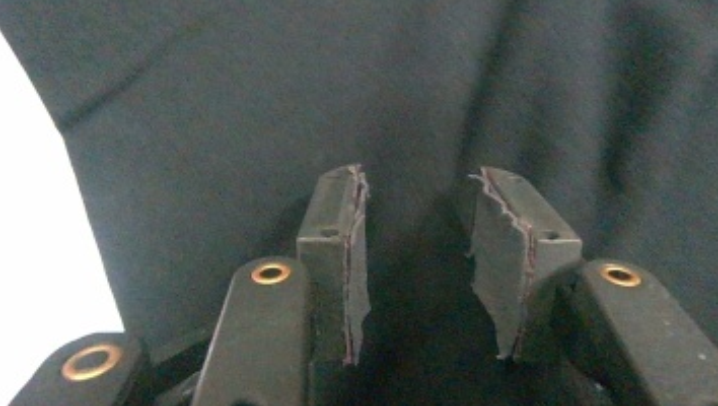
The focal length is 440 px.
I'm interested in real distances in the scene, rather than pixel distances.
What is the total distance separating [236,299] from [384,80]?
0.10 m

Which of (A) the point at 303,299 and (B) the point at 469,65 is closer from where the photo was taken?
(A) the point at 303,299

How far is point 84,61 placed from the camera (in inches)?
5.19

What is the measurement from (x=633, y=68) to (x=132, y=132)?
0.16 meters

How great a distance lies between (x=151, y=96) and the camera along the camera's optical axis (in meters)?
0.13

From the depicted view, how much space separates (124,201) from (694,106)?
174 millimetres

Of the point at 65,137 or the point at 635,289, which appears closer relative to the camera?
the point at 635,289

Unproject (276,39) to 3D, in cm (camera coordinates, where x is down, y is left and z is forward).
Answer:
(-5.2, 2.6, 14.1)

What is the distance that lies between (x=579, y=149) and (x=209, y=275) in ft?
0.39

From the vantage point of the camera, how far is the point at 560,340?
74 millimetres

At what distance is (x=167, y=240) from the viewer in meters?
0.12

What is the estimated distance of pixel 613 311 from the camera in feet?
0.20

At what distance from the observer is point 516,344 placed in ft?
0.27

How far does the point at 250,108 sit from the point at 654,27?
13.9cm

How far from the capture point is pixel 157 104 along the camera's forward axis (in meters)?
0.13

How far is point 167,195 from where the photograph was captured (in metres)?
0.12

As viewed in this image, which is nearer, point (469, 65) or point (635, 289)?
point (635, 289)

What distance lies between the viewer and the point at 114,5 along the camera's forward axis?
0.14 meters

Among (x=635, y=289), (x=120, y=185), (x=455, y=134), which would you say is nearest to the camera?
(x=635, y=289)

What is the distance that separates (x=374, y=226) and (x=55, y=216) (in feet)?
0.27

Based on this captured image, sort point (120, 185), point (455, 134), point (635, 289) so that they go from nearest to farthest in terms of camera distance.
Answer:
point (635, 289), point (120, 185), point (455, 134)

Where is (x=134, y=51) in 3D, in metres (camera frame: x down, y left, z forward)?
(-0.046, 0.068, 0.134)

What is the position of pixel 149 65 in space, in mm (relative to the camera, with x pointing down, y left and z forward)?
(-41, 63, 135)
